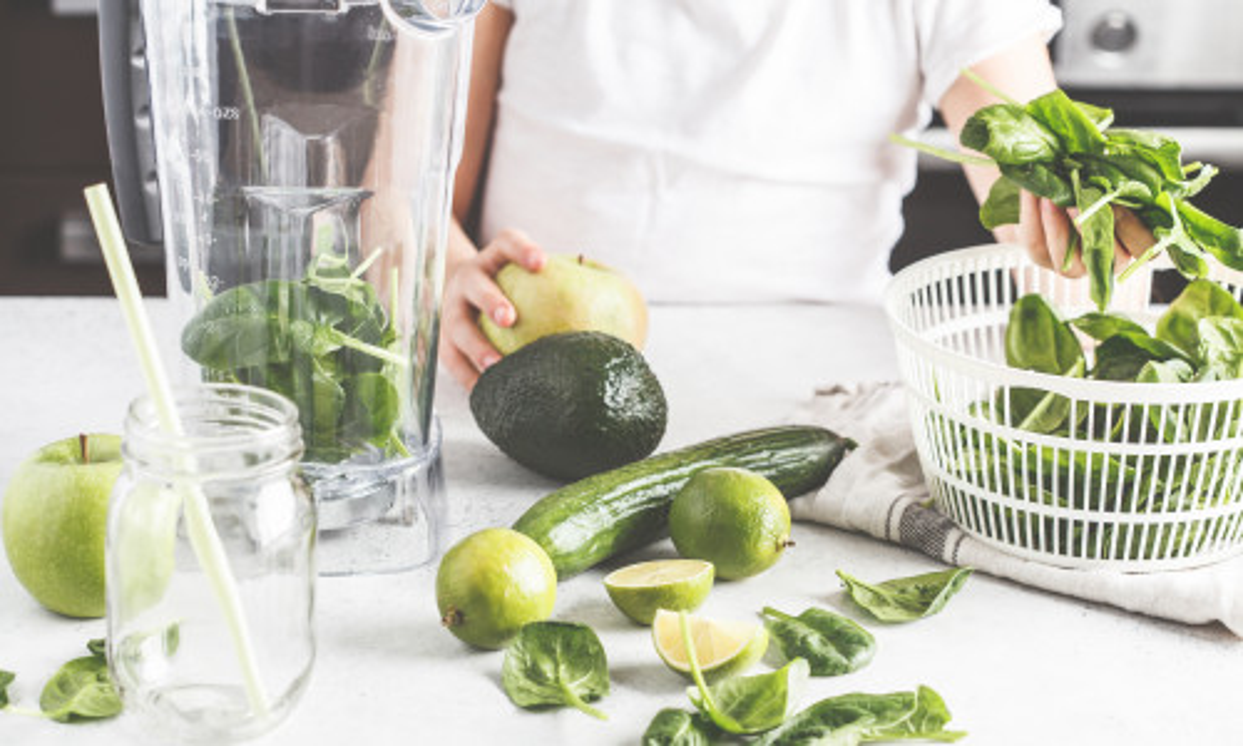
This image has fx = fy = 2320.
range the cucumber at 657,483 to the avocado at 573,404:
2.4 in.
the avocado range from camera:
42.2 in.
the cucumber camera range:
41.0 in.
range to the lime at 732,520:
39.0 in.
